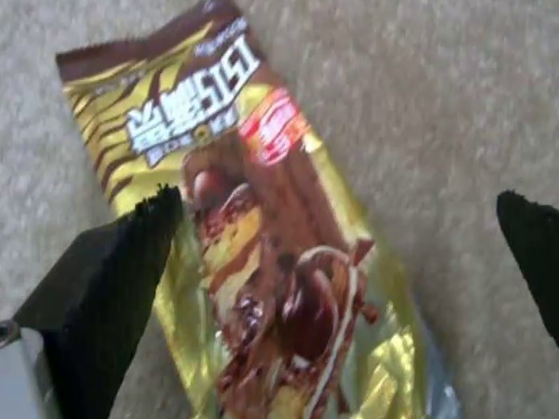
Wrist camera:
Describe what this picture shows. A shiny gold and brown snack wrapper lies on a speckled greyish-brown surface, with dark gripper fingers at the left and right edges.
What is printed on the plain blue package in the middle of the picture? The package isn't plain blue; it is gold and brown, with white lettering and a picture of food on it.
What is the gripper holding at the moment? Nothing that can be seen
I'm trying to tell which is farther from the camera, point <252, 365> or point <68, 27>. point <68, 27>
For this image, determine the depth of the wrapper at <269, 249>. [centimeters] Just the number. 13.6
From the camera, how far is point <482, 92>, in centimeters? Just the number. 17.5
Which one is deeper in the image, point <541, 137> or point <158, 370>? point <541, 137>
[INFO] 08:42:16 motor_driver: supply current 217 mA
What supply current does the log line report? The log line reports a supply current of 217 mA.
